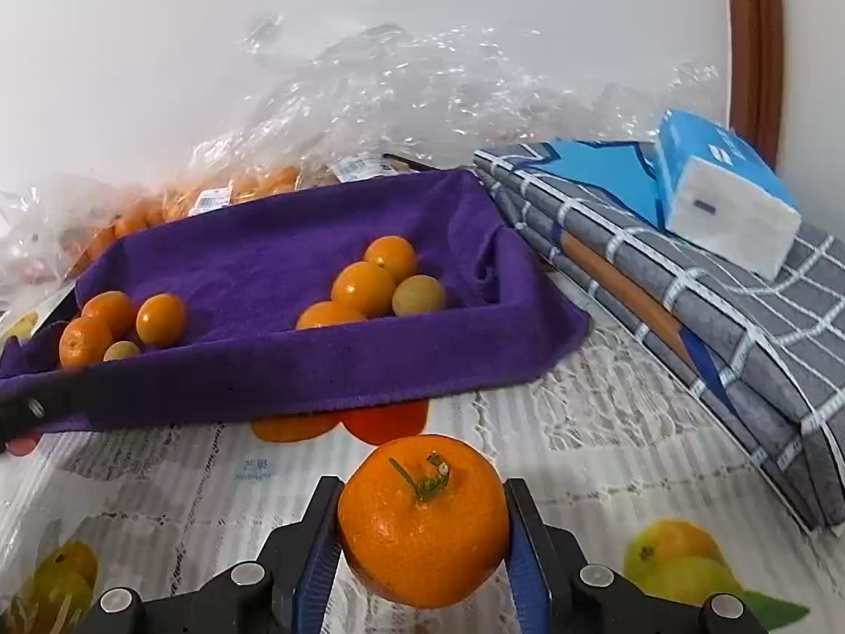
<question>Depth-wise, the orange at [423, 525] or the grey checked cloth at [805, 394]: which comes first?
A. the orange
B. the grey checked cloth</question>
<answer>A</answer>
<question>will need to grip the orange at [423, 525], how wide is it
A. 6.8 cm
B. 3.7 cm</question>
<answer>B</answer>
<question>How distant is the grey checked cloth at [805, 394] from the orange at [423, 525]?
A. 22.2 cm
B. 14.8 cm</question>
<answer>B</answer>
